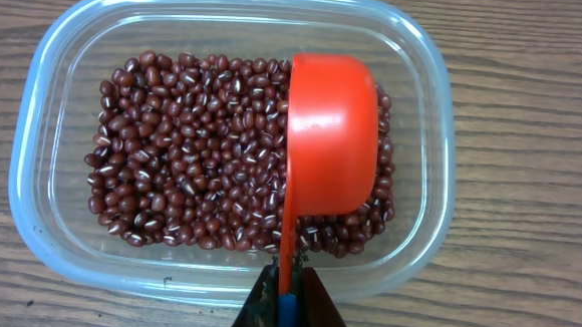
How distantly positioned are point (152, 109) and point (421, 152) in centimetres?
14.6

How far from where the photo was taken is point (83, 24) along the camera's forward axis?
126 millimetres

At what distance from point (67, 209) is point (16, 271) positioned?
0.136ft

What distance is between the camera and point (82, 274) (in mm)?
109

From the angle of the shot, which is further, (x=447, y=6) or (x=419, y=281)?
(x=447, y=6)

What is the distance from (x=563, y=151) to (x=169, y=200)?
8.74 inches

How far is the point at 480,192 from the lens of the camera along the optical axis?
7.30 inches

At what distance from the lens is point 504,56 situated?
0.200 metres

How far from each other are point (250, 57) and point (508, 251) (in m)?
0.187

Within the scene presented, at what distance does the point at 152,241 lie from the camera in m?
0.143

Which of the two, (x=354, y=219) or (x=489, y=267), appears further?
(x=489, y=267)

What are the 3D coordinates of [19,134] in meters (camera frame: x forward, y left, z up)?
(0.117, 0.096, 0.010)

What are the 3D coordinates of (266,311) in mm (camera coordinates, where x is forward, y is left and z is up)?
(66, 5, -30)

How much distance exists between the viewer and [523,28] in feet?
0.668

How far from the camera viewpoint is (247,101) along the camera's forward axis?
0.148 meters

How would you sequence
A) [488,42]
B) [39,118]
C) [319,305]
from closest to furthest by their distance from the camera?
[319,305] < [39,118] < [488,42]

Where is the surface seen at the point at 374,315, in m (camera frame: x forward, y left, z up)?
(0.174, -0.045, -0.082)

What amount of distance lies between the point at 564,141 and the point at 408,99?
9.7 centimetres

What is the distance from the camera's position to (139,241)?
5.49 inches

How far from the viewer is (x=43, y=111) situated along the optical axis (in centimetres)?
12.2

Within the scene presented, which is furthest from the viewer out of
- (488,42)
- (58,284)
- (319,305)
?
(488,42)

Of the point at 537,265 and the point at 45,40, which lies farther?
the point at 537,265

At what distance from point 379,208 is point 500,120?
0.356ft
